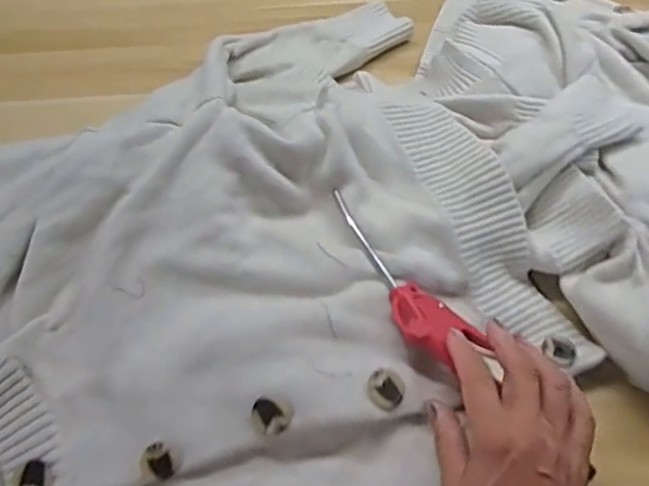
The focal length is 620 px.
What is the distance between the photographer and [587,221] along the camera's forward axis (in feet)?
1.861

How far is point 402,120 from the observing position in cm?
57.7

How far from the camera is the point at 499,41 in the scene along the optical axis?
0.669m

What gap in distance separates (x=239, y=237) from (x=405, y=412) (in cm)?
17.9

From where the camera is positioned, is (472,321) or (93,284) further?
(472,321)

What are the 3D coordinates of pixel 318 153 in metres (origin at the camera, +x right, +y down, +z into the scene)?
(-0.007, -0.080, 0.539)

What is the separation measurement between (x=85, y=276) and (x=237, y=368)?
149 mm

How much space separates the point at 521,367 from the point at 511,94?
299mm

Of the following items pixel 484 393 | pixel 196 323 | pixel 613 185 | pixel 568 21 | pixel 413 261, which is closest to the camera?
pixel 484 393

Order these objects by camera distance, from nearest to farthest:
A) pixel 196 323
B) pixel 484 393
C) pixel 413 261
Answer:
1. pixel 484 393
2. pixel 196 323
3. pixel 413 261

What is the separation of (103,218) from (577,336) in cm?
40.3

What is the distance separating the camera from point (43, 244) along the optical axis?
1.611 feet

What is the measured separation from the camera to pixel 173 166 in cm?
51.2

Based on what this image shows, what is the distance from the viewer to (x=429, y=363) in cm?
49.3

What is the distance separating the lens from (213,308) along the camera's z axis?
47.2 centimetres

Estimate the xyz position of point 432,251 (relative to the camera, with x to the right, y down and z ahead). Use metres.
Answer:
(0.086, 0.004, 0.529)

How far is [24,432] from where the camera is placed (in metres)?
0.445

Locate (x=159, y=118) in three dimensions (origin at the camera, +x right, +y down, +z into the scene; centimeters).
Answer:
(-14.9, -11.2, 53.5)

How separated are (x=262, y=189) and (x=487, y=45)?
0.313 metres

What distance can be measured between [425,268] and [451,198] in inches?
2.87

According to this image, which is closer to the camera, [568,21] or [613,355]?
[613,355]

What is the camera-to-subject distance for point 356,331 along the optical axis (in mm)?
480

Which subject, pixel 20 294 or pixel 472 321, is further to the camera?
pixel 472 321
